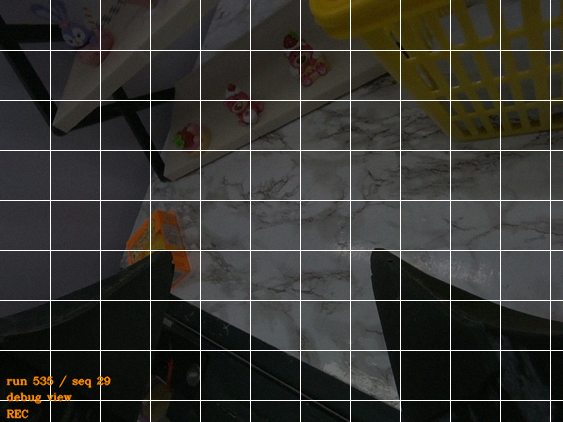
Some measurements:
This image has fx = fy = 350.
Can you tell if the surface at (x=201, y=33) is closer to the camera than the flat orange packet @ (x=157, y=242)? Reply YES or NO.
NO
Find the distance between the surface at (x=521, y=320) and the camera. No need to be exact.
Approx. 7 centimetres
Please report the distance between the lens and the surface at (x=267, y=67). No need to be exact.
Approx. 59 centimetres
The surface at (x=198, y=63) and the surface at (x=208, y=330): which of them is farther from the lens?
The surface at (x=198, y=63)
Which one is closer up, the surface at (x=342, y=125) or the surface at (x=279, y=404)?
The surface at (x=279, y=404)
